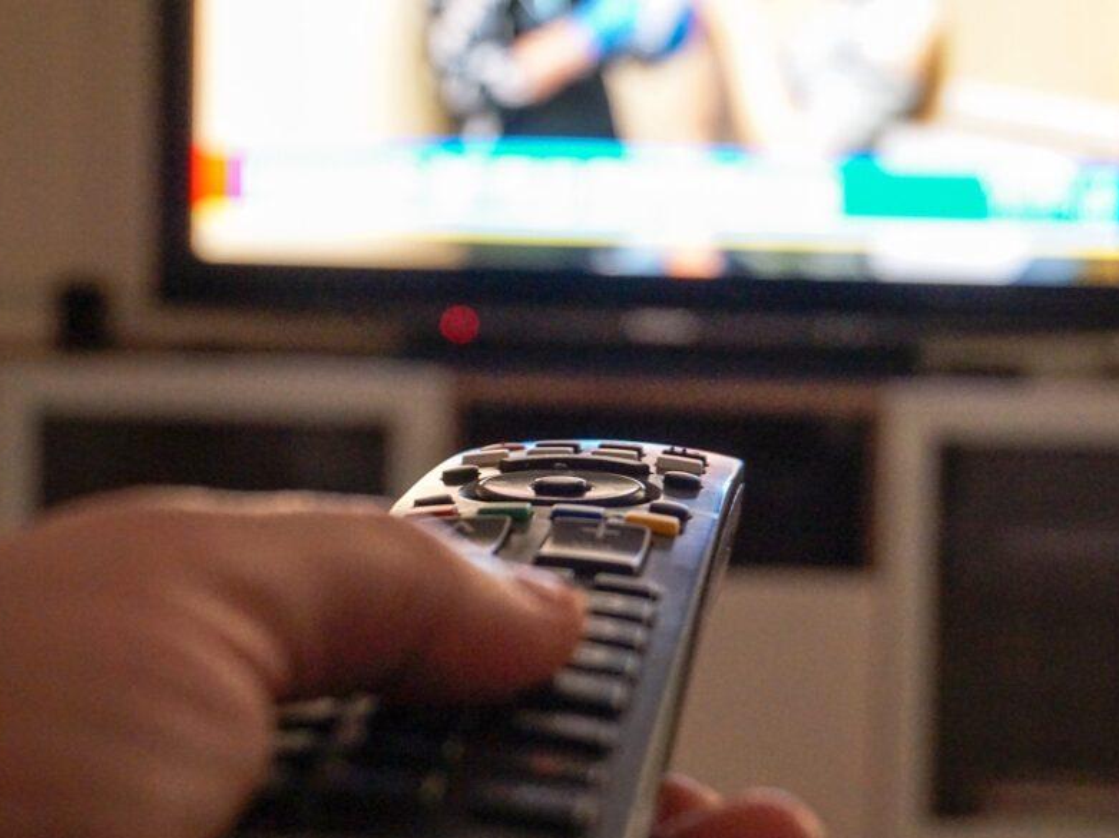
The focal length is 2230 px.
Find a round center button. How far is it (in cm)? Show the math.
Location: (563, 487)
Opposite edges: (474, 486), (654, 494)
Apparent size = sqrt((654 - 474)^2 + (494 - 486)^2) = 180 px
Physical size ≈ 2.4 cm
Depth = focal length * physical size / apparent size = 2230 * 2.4 / 180 = 29.7 cm
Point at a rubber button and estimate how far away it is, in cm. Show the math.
Location: (536, 805)
Opposite edges: (469, 797), (599, 814)
Apparent size = sqrt((599 - 469)^2 + (814 - 797)^2) = 131 px
Physical size ≈ 1.3 cm
Depth = focal length * physical size / apparent size = 2230 * 1.3 / 131 = 22.1 cm
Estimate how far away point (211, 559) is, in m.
0.221
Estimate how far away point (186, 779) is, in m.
0.208
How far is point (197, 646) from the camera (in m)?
0.215
